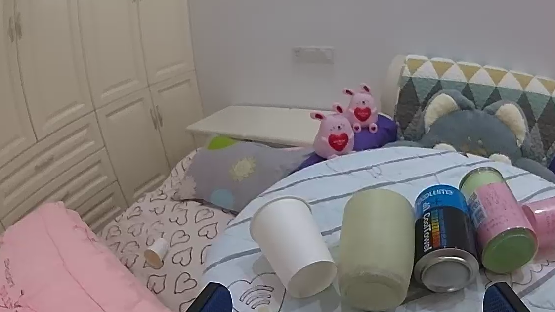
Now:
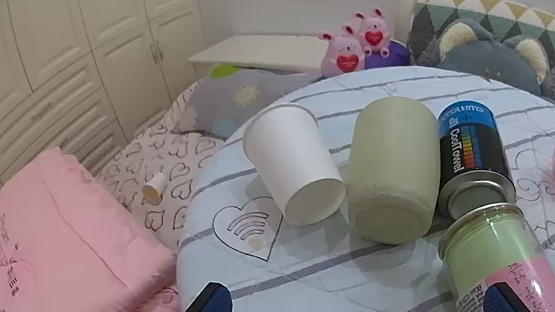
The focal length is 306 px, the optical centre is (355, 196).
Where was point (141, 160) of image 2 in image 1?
[141, 224]
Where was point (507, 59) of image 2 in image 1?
[488, 125]
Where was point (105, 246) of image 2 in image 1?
[112, 305]
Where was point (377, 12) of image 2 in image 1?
[365, 88]
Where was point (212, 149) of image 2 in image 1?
[210, 219]
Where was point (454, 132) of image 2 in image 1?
[426, 215]
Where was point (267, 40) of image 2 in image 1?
[262, 113]
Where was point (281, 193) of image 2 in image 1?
[284, 271]
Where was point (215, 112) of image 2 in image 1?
[213, 183]
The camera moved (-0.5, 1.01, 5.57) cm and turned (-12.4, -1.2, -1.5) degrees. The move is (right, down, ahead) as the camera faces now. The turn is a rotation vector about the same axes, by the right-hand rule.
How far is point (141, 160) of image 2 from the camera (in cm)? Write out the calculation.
Same point in image 1: (141, 224)
Lens distortion: too large to triangulate
Depth ≈ 100.7 cm
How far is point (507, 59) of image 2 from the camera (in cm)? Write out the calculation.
Same point in image 1: (488, 125)
Lens distortion: too large to triangulate
Depth ≈ 77.6 cm
